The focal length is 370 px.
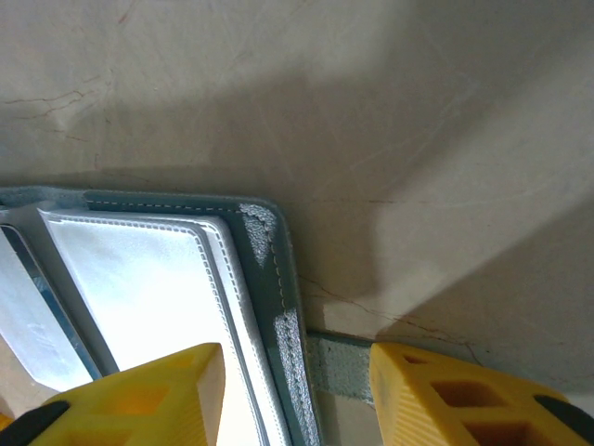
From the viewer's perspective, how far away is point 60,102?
9.2 centimetres

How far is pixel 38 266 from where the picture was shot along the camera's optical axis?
116 millimetres

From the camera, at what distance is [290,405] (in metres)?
0.102

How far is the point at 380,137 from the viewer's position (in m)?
0.065

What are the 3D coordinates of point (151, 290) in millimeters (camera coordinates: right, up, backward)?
(-38, -18, -98)

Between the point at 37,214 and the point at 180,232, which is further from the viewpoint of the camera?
the point at 37,214

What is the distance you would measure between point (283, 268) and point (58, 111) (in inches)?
2.82

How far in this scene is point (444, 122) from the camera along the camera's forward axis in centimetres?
6.0

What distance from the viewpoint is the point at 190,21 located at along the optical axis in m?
0.068

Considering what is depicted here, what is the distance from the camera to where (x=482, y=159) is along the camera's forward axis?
0.061 m

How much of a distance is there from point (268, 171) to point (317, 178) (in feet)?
0.036

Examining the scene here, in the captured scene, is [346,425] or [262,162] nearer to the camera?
[262,162]

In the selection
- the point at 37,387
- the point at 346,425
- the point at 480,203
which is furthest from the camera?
the point at 37,387

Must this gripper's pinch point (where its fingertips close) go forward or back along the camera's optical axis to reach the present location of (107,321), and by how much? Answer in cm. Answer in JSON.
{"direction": "forward", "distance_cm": 2.4}

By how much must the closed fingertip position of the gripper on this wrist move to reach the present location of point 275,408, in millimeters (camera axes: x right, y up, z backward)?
(-6, -17, -10)

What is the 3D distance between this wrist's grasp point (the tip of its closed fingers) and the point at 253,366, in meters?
0.013

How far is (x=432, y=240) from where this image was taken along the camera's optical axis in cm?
7.1

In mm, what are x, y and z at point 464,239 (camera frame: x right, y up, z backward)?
(32, -3, -68)

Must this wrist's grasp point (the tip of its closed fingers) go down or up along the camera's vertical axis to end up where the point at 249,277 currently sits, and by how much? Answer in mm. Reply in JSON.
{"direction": "up", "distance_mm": 23}

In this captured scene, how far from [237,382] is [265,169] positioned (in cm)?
6.4

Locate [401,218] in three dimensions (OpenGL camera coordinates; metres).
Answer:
(0.021, 0.001, -0.071)

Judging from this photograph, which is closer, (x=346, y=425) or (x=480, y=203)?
(x=480, y=203)

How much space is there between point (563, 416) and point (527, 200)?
3.5 cm

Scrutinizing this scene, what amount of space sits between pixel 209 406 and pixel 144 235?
42mm

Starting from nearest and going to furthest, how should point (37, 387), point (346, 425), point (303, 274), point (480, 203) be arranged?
point (480, 203), point (303, 274), point (346, 425), point (37, 387)

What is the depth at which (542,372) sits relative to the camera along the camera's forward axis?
76 millimetres

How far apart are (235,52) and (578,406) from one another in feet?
0.330
